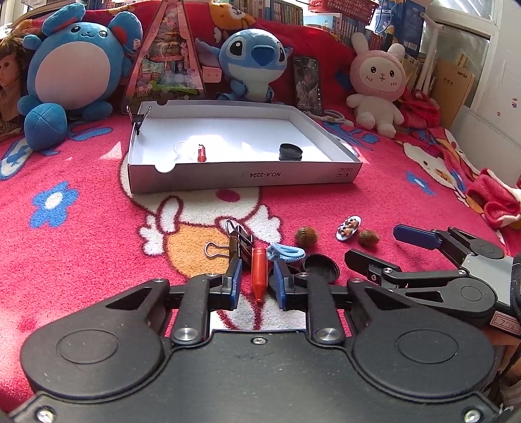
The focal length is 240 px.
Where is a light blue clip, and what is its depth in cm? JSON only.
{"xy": [293, 256], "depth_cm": 20.0}
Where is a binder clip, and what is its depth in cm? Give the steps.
Location: (239, 247)
Edge pixels: (227, 257), (236, 225)
Apparent size = √((236 − 227)² + (257 − 225)²) = 33 px
Real size ≈ 2.8 cm
Distance from the camera = focal length × real size / apparent size = 240 × 2.8 / 33 = 20.4 cm
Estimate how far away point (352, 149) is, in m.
0.438
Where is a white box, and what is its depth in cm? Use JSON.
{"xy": [241, 135], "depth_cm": 38.2}
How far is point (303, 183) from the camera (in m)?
0.304
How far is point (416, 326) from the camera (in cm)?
5.5
